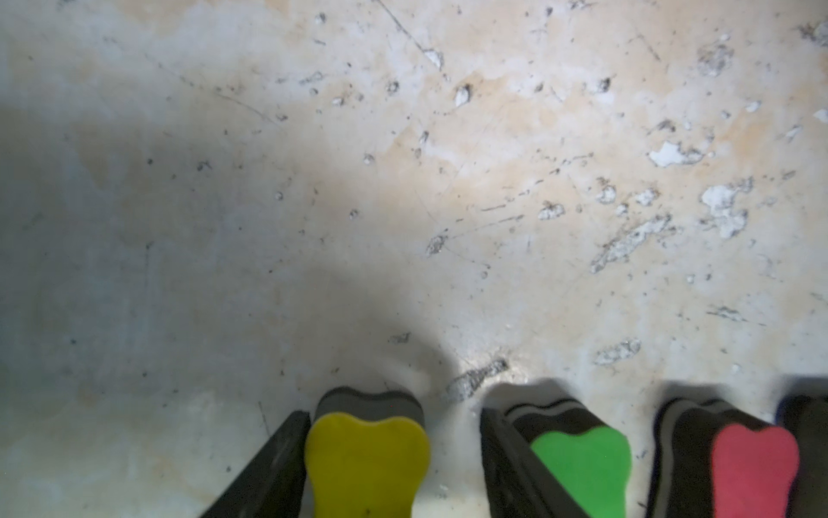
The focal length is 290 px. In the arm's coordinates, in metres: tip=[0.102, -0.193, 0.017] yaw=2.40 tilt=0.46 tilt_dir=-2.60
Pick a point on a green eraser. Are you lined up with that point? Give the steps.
Green eraser: pixel (583, 462)
Going straight down, the gripper lands at: (400, 424)
Error right in the picture ≈ 0.060 m
Error up in the picture ≈ -0.012 m
Picture right, in the arm's axes = (cos(yaw), sin(yaw)) = (cos(2.40), sin(2.40)) = (-0.737, 0.675)
Picture up, in the arm's axes = (-sin(yaw), cos(yaw)) = (-0.675, -0.737)
Move = error right × picture right + error up × picture up = 0.060 × (-0.737, 0.675) + (-0.012) × (-0.675, -0.737) = (-0.036, 0.049) m
Goal = tip + move = (0.102, -0.193) + (-0.036, 0.049) = (0.066, -0.144) m
Distance to move = √((-0.036)² + 0.049²) = 0.061 m
Lined up (within 0.02 m)? 0.061 ≥ 0.02, so no
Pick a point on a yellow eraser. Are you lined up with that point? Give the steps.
Yellow eraser: pixel (367, 458)
Going straight down, the gripper lands at: (400, 424)
Error right in the picture ≈ -0.011 m
Error up in the picture ≈ -0.002 m
Picture right, in the arm's axes = (cos(yaw), sin(yaw)) = (cos(2.40), sin(2.40)) = (-0.737, 0.675)
Picture up, in the arm's axes = (-sin(yaw), cos(yaw)) = (-0.675, -0.737)
Move = error right × picture right + error up × picture up = -0.011 × (-0.737, 0.675) + (-0.002) × (-0.675, -0.737) = (0.009, -0.006) m
Goal = tip + move = (0.102, -0.193) + (0.009, -0.006) = (0.111, -0.199) m
Distance to move = √(0.009² + (-0.006)²) = 0.011 m
Lined up (within 0.02 m)? 0.011 < 0.02, so yes
